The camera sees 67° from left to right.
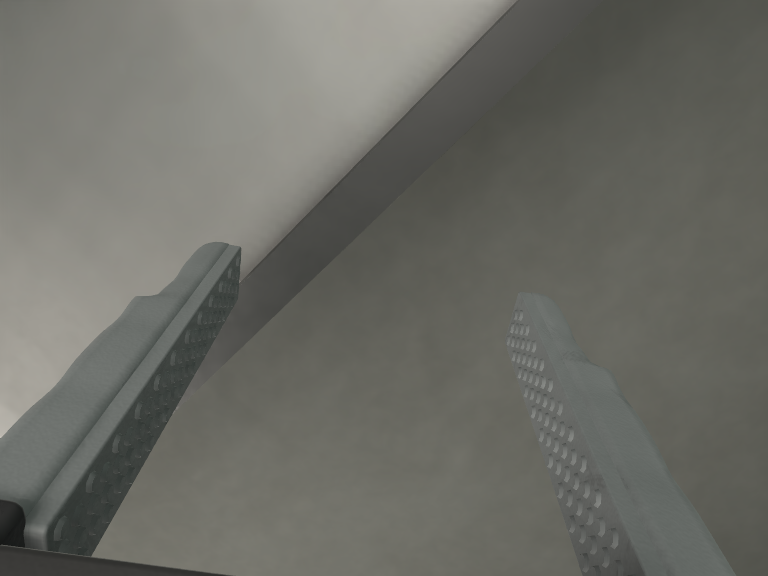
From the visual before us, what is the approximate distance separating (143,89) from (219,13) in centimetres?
6.3

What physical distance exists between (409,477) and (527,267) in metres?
0.604

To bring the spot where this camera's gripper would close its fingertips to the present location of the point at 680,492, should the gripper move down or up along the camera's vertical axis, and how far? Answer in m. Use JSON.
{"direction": "down", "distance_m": 0.032}

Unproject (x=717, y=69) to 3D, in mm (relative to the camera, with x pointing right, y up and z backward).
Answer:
(585, 383, -1027)

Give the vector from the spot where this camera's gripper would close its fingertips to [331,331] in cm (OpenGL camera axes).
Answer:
(-11.2, -9.2, -110.1)

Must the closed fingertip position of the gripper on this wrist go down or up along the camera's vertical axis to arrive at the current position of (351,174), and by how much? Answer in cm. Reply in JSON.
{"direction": "up", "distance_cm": 6.9}

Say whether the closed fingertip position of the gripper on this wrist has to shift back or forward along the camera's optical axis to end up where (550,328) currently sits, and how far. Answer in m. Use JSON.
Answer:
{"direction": "back", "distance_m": 0.022}

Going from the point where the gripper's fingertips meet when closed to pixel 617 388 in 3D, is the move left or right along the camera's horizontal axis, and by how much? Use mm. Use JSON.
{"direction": "right", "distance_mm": 52}

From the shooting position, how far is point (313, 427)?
4.519ft

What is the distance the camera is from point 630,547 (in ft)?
0.283

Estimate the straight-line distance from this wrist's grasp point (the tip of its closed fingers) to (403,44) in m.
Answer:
0.208

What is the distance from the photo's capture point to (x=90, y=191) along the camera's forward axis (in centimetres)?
36.6

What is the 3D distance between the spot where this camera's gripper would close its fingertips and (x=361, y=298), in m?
1.067

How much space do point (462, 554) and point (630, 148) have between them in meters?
1.085

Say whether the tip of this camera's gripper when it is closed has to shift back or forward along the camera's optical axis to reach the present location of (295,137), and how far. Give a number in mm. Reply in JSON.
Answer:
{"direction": "forward", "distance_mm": 180}

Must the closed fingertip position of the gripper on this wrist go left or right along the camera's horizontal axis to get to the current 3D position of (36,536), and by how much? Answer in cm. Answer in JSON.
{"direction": "left", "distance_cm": 4.1}

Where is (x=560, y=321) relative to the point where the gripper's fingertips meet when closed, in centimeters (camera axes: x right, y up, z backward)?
(4.7, -0.7, 1.7)

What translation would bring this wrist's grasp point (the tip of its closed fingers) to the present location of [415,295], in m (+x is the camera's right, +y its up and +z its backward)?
(0.068, -0.014, -1.059)

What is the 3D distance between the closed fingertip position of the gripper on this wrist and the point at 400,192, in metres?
0.189

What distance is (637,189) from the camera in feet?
3.671
